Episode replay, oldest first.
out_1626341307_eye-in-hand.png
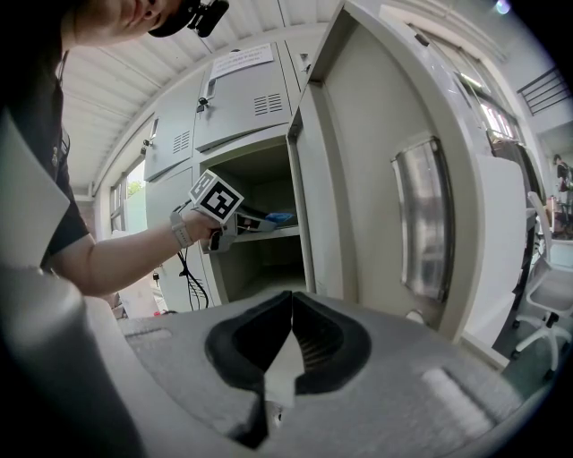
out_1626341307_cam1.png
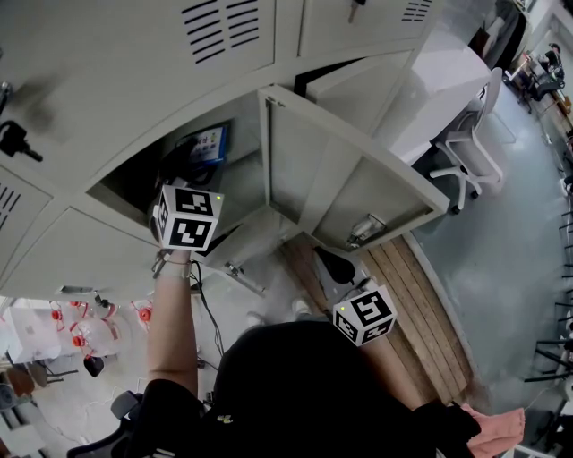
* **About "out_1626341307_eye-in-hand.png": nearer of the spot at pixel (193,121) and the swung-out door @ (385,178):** the swung-out door @ (385,178)
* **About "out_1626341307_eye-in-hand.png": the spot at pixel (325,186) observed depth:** 14.5 centimeters
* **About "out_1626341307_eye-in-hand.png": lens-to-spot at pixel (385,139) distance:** 7.6 centimeters
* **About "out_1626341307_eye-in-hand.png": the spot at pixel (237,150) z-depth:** 29.3 centimeters
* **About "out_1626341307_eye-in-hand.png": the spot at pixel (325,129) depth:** 12.9 centimeters
